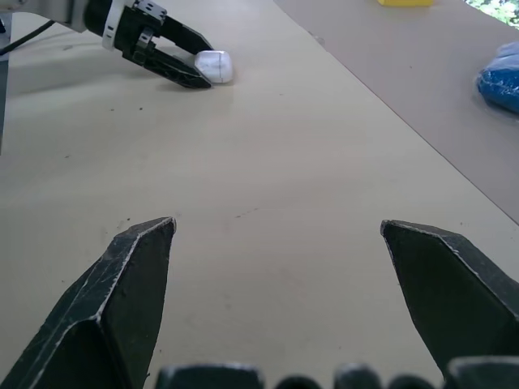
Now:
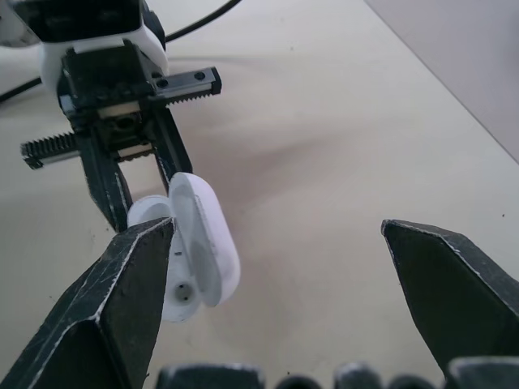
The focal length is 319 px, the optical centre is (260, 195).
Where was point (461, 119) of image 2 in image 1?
[421, 152]
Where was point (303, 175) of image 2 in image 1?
[288, 191]
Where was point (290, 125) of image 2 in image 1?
[277, 153]
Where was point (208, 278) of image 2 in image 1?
moved
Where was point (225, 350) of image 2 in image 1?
[219, 332]
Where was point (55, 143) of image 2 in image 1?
moved
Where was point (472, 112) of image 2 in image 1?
[429, 147]
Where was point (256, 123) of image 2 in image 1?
[248, 151]
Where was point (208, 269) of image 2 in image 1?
moved
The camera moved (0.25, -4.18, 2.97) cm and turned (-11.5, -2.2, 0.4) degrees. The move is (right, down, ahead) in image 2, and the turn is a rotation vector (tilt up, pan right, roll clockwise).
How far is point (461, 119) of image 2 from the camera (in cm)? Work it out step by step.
Match in image 1: (421, 152)
Lens distortion: small
Corrected for the turn = (421, 152) rotated by (11.5, 2.2, -0.4) degrees = (445, 81)
Disparity in y = 81 − 119 = -38 px
Pixels from centre = 81 − 195 = -114 px
Depth = (focal length × move down − pixels from centre × move ahead) / disparity = (319 × (-4.18) − (-114) × 2.97) / (-38) = (-1333.42 − (-338.58)) / (-38) = -994.84 / (-38) = 26.2 cm
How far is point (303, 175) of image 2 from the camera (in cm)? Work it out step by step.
Match in image 1: (288, 191)
Lens distortion: small
Corrected for the turn = (288, 191) rotated by (11.5, 2.2, -0.4) degrees = (301, 126)
Disparity in y = 126 − 175 = -49 px
Pixels from centre = 126 − 195 = -69 px
Depth = (focal length × move down − pixels from centre × move ahead) / disparity = (319 × (-4.18) − (-69) × 2.97) / (-49) = (-1333.42 − (-204.93)) / (-49) = -1128.49 / (-49) = 23.0 cm
